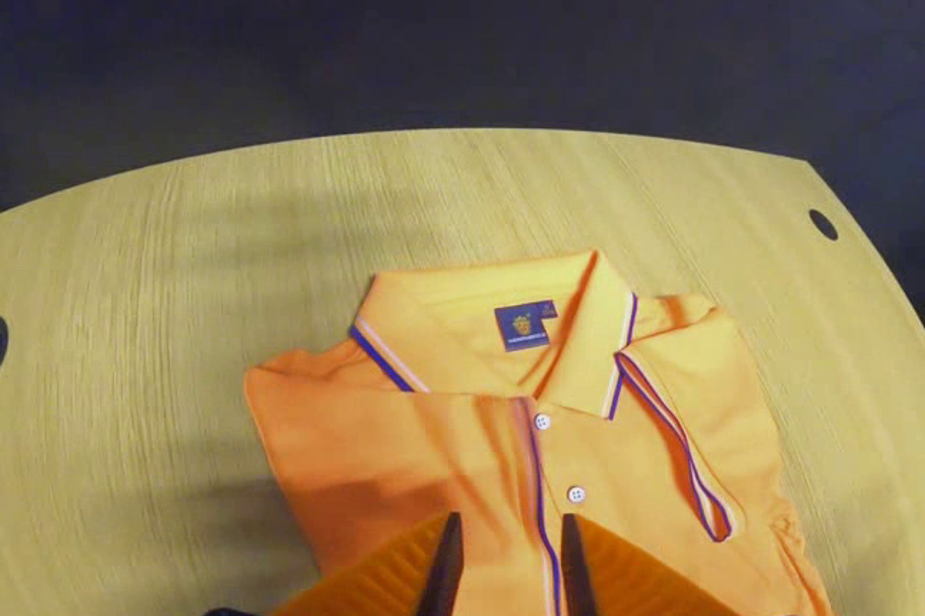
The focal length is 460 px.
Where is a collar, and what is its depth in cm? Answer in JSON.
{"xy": [431, 364], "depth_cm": 24.1}
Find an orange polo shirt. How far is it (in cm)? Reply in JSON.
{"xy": [533, 395], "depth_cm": 25.0}
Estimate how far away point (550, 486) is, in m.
0.228
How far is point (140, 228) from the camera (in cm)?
23.0
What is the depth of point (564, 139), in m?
0.392
